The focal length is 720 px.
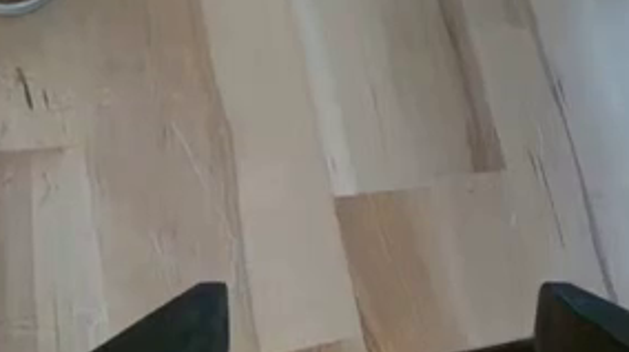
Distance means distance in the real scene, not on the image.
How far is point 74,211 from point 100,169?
0.056 ft

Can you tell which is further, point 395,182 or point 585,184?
point 585,184

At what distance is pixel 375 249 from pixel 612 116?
16.1 cm

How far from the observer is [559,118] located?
34.2cm

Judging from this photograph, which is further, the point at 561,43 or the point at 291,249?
the point at 561,43

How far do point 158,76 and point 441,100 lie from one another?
12.4 centimetres

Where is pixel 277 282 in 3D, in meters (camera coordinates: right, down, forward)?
(-0.013, 0.038, 0.256)

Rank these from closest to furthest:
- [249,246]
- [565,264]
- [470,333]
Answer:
[249,246], [470,333], [565,264]

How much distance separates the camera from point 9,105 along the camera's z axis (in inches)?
9.24

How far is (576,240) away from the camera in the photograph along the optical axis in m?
0.324

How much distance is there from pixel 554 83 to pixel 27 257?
0.251m

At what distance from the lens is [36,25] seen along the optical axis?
24.7 centimetres

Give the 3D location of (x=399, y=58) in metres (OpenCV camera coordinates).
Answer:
(0.037, -0.050, 0.311)

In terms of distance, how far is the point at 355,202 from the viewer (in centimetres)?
27.9

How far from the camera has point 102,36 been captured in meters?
0.256

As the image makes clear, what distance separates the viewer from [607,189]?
13.46 inches

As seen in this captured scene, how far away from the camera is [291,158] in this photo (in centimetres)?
27.3

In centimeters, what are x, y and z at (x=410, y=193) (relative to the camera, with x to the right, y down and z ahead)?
(3.9, 0.7, 29.2)

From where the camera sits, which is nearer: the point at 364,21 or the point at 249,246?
the point at 249,246

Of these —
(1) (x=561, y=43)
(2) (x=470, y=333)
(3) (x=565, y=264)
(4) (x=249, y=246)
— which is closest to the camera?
(4) (x=249, y=246)

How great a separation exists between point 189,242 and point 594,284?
186mm

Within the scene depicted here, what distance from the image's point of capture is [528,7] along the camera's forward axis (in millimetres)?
356

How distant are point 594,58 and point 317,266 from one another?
19.8 centimetres
